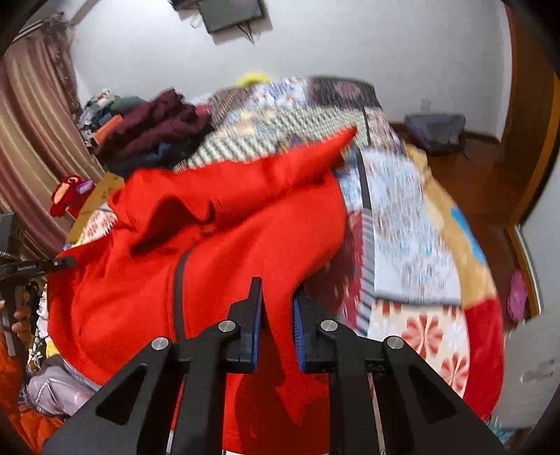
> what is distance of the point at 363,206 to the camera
Approximately 21.5 cm.
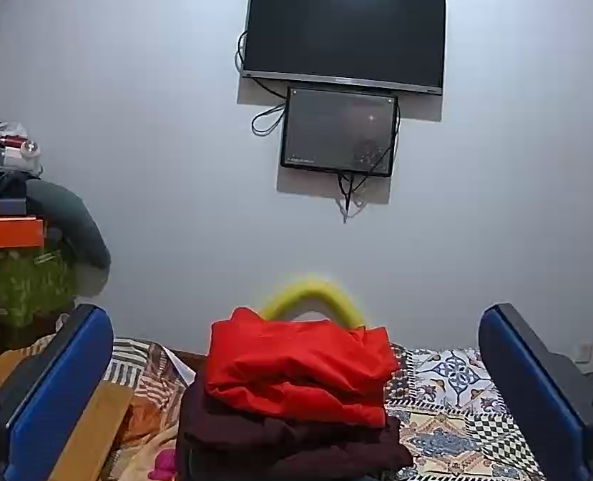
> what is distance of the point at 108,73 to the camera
Approximately 152.0 cm.
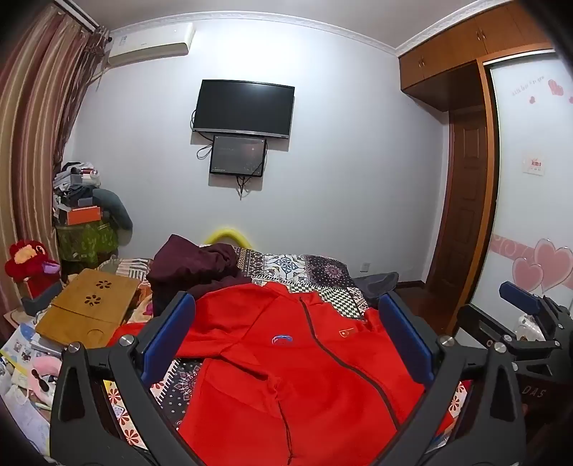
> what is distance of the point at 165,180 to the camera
Approximately 144.6 cm.
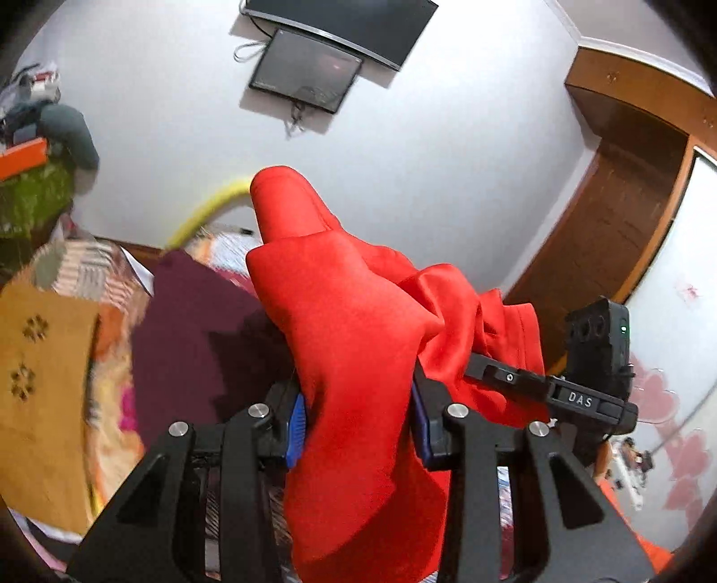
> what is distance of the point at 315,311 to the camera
Approximately 11.8 cm.
